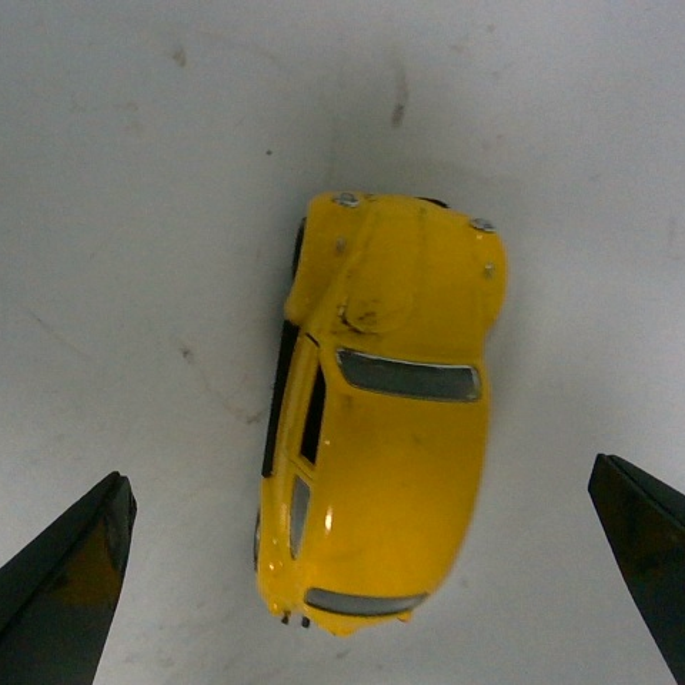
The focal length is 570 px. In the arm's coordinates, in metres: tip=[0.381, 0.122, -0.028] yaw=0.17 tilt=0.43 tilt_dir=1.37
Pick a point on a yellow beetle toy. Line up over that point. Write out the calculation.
Yellow beetle toy: at (384, 414)
Where the gripper would land: (334, 474)
Offset right in the picture ≈ 0.009 m
Offset up in the picture ≈ 0.011 m
Picture right, in the arm's axes = (cos(yaw), sin(yaw)) = (cos(0.17), sin(0.17)) = (0.986, 0.169)
Picture up, in the arm's axes = (-sin(yaw), cos(yaw)) = (-0.169, 0.986)
Move = offset right * picture right + offset up * picture up = 0.009 * (0.986, 0.169) + 0.011 * (-0.169, 0.986) = (0.007, 0.012) m
Target = tip + move = (0.381, 0.122) + (0.007, 0.012) = (0.388, 0.134) m
Distance to move = sqrt(0.007^2 + 0.012^2) = 0.014 m
Lined up to begin with (within 0.02 m)? 0.014 < 0.02, so yes
